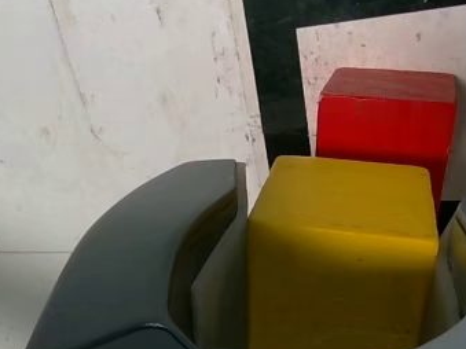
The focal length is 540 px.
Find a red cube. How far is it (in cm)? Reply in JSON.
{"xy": [381, 116], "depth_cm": 14.7}
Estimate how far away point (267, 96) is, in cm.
20.4
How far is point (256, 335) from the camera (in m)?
0.122
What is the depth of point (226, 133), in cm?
21.6
